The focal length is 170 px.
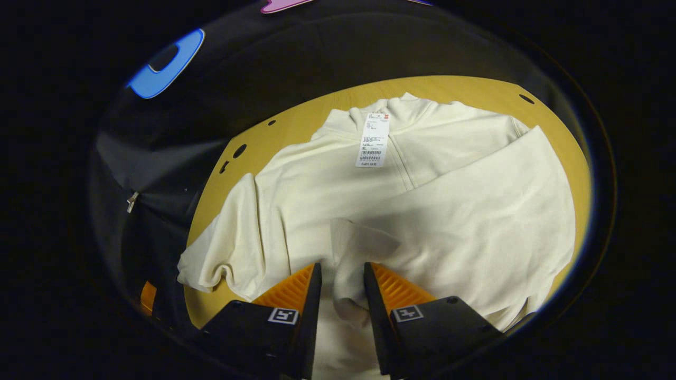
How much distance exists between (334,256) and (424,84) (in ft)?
1.426

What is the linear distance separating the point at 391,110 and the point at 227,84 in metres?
0.388

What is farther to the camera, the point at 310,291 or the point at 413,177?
the point at 413,177

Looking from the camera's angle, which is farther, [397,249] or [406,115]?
[406,115]

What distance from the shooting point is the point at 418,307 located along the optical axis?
0.200ft

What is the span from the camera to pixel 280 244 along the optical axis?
0.192 meters

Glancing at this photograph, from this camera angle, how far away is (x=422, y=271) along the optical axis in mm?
117

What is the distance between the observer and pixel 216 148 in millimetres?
478

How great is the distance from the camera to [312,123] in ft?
1.068

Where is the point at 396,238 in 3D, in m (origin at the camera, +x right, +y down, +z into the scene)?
(0.053, 0.047, 0.145)

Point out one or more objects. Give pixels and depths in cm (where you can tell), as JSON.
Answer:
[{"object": "garment", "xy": [327, 184], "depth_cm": 21.9}, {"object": "tag", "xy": [373, 140], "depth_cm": 22.4}, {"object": "desk", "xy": [554, 121]}]

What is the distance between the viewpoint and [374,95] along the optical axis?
0.312 metres

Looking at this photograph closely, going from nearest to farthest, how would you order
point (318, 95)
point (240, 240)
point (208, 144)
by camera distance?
point (240, 240), point (318, 95), point (208, 144)

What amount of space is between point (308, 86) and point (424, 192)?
0.397 metres

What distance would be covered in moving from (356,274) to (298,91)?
0.458m

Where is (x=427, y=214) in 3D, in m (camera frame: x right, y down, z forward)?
(0.083, 0.022, 0.143)

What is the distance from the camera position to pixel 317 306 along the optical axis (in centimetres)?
8.2

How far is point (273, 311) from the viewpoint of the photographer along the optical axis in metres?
0.062
